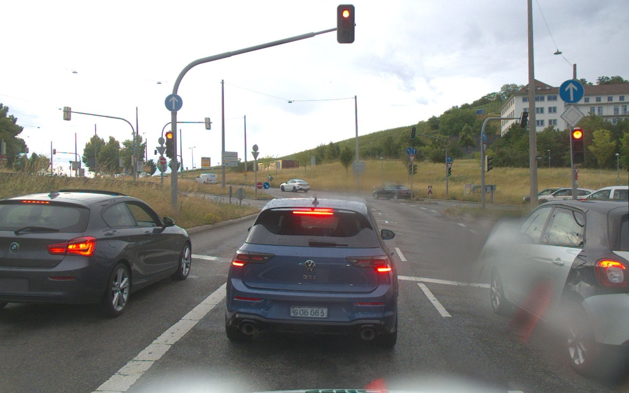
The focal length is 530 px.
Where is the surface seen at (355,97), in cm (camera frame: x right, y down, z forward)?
(467, -1173, 6817)

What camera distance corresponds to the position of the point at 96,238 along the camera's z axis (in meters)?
6.05

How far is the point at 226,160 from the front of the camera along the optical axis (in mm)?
58479

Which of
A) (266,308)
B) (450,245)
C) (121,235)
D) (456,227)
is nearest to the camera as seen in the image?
(266,308)

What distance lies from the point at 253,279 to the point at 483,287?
5.58m

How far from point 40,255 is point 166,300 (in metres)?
2.05

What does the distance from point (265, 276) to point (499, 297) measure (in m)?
3.92

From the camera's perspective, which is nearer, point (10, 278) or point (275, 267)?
point (275, 267)

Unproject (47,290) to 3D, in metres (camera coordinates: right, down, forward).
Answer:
(-2.87, 0.98, 5.58)

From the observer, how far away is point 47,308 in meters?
6.07

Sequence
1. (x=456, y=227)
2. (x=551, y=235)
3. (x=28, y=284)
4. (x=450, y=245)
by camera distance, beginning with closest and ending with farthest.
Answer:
(x=28, y=284)
(x=551, y=235)
(x=450, y=245)
(x=456, y=227)

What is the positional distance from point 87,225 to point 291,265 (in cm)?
268

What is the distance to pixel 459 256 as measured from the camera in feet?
45.2

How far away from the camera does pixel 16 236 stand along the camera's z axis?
5.64m

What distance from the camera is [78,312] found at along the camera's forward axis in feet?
20.1

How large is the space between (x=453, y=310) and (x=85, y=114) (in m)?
39.5

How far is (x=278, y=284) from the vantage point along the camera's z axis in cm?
488

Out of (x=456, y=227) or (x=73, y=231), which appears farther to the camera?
(x=456, y=227)

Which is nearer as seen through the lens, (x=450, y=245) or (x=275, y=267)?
(x=275, y=267)

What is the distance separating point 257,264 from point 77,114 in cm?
4022

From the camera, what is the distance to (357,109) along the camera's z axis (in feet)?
224

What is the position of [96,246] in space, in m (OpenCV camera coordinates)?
(-2.50, 0.57, 5.93)

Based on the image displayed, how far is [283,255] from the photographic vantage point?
4896 millimetres
